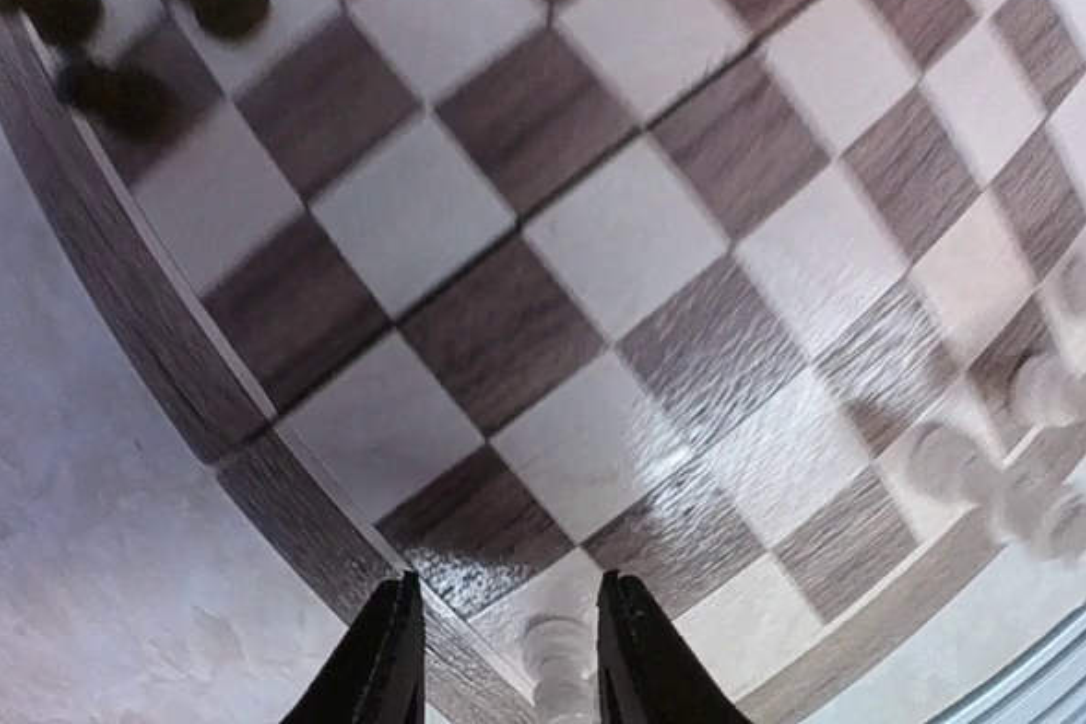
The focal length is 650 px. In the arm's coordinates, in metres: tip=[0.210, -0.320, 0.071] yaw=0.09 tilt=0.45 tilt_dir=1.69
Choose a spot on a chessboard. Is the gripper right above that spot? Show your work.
Chessboard: at (624, 179)
Where the gripper would land: (511, 530)
Gap right in the picture: about 0.023 m
Gap up in the picture: about 0.070 m
Picture right, in the arm's axes = (cos(yaw), sin(yaw)) = (cos(0.09), sin(0.09)) = (0.996, 0.090)
Picture up, in the arm's axes = (-sin(yaw), cos(yaw)) = (-0.090, 0.996)
Move = gap right * picture right + gap up * picture up = 0.023 * (0.996, 0.090) + 0.070 * (-0.090, 0.996) = (0.017, 0.072) m
New position = tip + move = (0.210, -0.320) + (0.017, 0.072) = (0.227, -0.248) m
Distance to move = sqrt(0.017^2 + 0.072^2) = 0.074 m
Lined up (within 0.02 m)? 0.074 >= 0.02, so no
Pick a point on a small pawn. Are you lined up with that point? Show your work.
Small pawn: at (63, 13)
Where the gripper would land: (511, 530)
Gap right in the picture: about -0.097 m
Gap up in the picture: about 0.114 m
Picture right, in the arm's axes = (cos(yaw), sin(yaw)) = (cos(0.09), sin(0.09)) = (0.996, 0.090)
Picture up, in the arm's axes = (-sin(yaw), cos(yaw)) = (-0.090, 0.996)
Move = gap right * picture right + gap up * picture up = -0.097 * (0.996, 0.090) + 0.114 * (-0.090, 0.996) = (-0.107, 0.105) m
New position = tip + move = (0.210, -0.320) + (-0.107, 0.105) = (0.103, -0.215) m
Distance to move = sqrt((-0.107)^2 + 0.105^2) = 0.150 m
Lined up (within 0.02 m)? 0.150 >= 0.02, so no
